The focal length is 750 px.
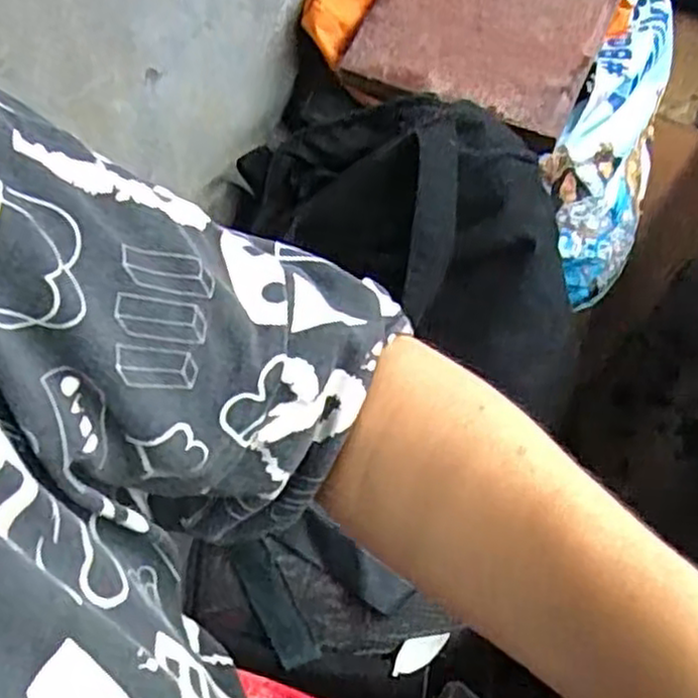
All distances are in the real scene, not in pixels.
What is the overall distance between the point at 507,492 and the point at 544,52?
463mm

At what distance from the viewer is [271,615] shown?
480 mm

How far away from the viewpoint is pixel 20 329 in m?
0.200

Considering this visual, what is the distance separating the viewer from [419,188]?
1.716 ft

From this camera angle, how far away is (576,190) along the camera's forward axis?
2.037ft

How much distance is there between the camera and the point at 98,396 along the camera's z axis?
0.724 ft

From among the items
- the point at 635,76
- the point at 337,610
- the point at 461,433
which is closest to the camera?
the point at 461,433

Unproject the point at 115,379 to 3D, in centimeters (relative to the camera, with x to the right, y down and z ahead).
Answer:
(-6.6, 0.9, 21.5)

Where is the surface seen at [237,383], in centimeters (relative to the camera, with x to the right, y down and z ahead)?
(-3.6, 1.2, 24.9)

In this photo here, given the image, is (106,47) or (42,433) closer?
(42,433)

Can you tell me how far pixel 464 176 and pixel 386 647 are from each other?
0.317 metres

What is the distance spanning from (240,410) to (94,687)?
9.3 cm

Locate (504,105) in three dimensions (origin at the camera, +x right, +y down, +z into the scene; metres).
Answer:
(0.119, -0.184, 0.580)

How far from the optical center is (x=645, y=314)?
132.9 cm

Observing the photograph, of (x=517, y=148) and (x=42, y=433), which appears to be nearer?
(x=42, y=433)

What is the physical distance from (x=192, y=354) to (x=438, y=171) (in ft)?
1.079

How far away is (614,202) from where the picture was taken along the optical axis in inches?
24.93

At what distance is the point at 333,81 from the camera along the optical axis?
66.7 centimetres

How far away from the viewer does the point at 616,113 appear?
60.3 centimetres

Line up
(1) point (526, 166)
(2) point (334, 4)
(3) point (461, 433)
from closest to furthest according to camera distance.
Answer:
(3) point (461, 433), (1) point (526, 166), (2) point (334, 4)

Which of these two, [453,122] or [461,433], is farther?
[453,122]

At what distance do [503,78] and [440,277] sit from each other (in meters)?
0.185

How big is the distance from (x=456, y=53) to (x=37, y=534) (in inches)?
19.93
